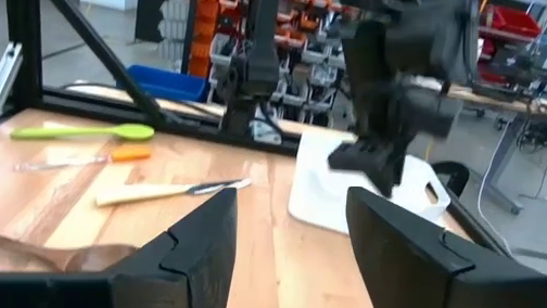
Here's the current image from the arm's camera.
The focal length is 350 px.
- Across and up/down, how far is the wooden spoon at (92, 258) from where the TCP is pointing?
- 162 mm to the left and 157 mm down, then it's aligned.
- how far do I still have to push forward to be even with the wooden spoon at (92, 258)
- Still 165 mm.
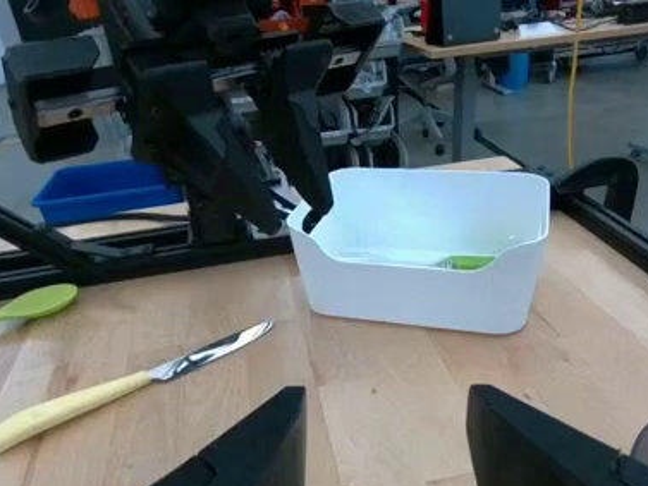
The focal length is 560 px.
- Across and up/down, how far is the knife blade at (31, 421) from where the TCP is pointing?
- 213 mm to the left and 144 mm down, then it's aligned.
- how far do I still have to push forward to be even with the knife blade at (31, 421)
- Still 226 mm.
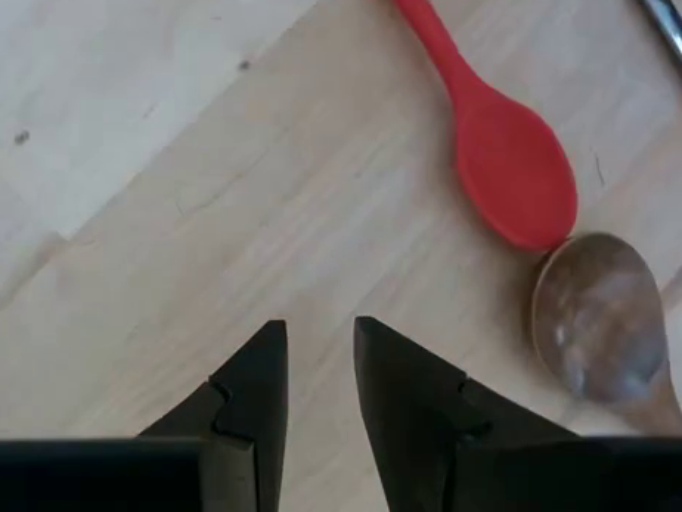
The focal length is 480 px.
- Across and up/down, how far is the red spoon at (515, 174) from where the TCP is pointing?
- 82 mm to the right and 21 mm up, then it's aligned.
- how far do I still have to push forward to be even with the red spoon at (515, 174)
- Still 83 mm.
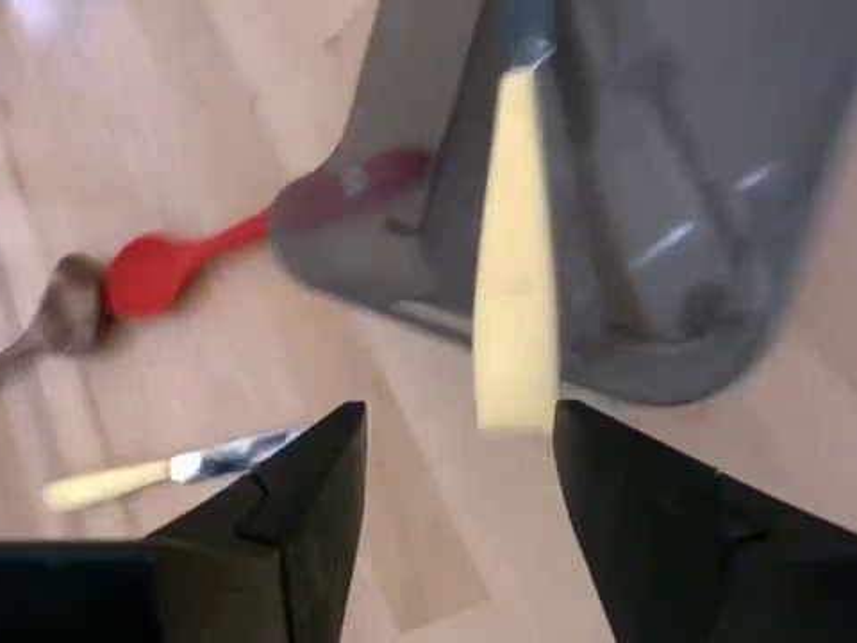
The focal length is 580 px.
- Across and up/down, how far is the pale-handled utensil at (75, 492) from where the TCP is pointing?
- 204 mm to the left and 155 mm down, then it's aligned.
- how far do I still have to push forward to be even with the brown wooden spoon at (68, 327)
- Still 216 mm.
